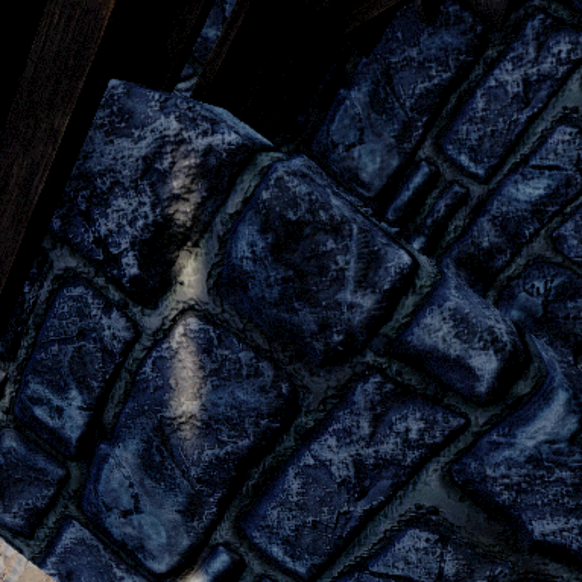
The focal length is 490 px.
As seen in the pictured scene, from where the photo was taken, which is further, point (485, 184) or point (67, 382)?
point (485, 184)

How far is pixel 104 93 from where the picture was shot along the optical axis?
159cm

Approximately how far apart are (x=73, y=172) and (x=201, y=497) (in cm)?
135

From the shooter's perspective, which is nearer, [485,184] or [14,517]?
[14,517]

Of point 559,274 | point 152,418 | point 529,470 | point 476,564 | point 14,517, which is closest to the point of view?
point 529,470

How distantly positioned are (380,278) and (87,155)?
1.09 metres

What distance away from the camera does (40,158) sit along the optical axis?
1.62 meters

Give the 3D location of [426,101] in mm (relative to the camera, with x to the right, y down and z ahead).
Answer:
(798, -1105, 2805)

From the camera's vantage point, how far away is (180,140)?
1.65m

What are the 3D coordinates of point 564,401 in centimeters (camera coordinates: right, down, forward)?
(90, 37, 151)

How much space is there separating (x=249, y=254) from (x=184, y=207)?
0.27m

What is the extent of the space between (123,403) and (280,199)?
1074 mm

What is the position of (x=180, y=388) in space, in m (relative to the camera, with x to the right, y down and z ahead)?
(-0.42, 0.38, 1.92)

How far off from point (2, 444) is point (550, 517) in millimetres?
2322

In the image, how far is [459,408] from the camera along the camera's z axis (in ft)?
5.14

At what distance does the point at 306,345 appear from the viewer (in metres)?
1.69

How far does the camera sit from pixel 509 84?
8.65 feet

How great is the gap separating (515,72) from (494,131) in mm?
319

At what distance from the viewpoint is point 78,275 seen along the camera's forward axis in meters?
1.92

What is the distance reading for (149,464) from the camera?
2.08 meters

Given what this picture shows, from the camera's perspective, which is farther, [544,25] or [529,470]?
[544,25]

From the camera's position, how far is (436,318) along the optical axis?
1.55 meters

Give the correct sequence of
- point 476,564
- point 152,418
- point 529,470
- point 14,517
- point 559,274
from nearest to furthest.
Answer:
point 529,470, point 476,564, point 152,418, point 14,517, point 559,274
